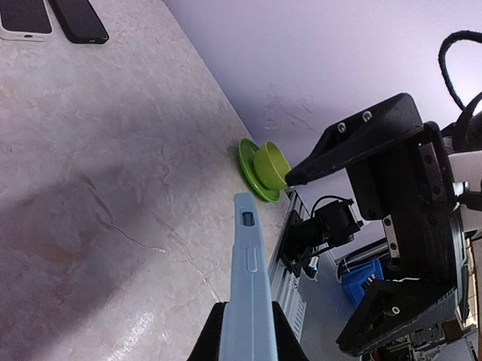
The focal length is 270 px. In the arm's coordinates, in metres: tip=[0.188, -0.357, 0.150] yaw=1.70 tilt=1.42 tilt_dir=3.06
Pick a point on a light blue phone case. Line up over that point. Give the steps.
Light blue phone case: pixel (248, 286)
Going straight down, the gripper lands at: (90, 340)
Gap right in the picture ≈ -0.020 m (measured parallel to the ground, though from here the point appears right of the landing spot)
Gap up in the picture ≈ -0.001 m
Picture right, in the arm's axes = (cos(yaw), sin(yaw)) = (cos(1.70), sin(1.70)) = (-0.129, 0.992)
Picture up, in the arm's axes = (-sin(yaw), cos(yaw)) = (-0.992, -0.129)
Move = gap right × picture right + gap up × picture up = -0.020 × (-0.129, 0.992) + (-0.001) × (-0.992, -0.129) = (0.004, -0.020) m
New position = tip + move = (0.188, -0.357) + (0.004, -0.020) = (0.192, -0.377) m
Length of the move = √(0.004² + (-0.020)²) = 0.02040 m
Lined up before moving (within 0.02 m)? 0.02040 ≥ 0.02, so no
